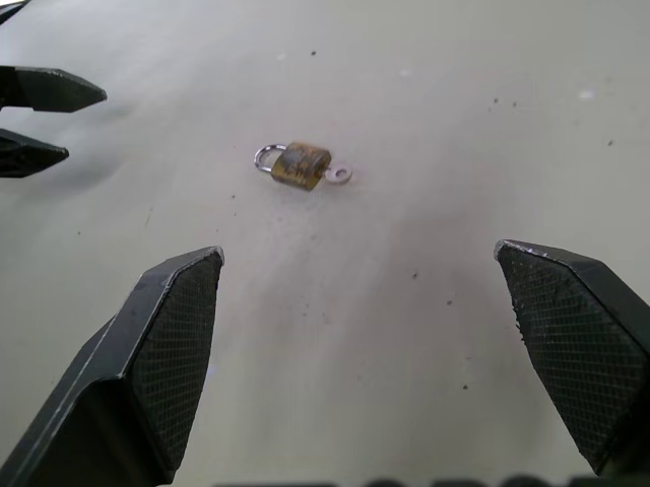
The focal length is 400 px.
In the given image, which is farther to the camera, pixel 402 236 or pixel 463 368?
pixel 402 236

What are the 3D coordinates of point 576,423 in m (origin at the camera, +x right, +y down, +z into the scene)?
(0.047, 0.033, 0.072)

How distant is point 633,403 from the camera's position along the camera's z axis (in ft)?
0.19

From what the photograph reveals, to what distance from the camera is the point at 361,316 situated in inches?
5.71

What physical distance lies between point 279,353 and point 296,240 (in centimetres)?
5.0

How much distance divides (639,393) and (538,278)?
0.097ft

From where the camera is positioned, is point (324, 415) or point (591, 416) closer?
point (591, 416)

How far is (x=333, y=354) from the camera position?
0.459 ft

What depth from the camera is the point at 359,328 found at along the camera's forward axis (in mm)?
142

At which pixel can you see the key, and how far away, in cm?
(341, 175), 18.8 cm

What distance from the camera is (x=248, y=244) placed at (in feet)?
0.60

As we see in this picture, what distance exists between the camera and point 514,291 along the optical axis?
0.313 ft

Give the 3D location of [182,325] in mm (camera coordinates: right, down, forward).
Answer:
(-25, 15, 74)

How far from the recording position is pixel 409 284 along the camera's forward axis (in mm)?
145

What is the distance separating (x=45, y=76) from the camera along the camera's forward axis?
248 millimetres

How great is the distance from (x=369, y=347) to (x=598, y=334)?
0.08m

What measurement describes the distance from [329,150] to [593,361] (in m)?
0.15
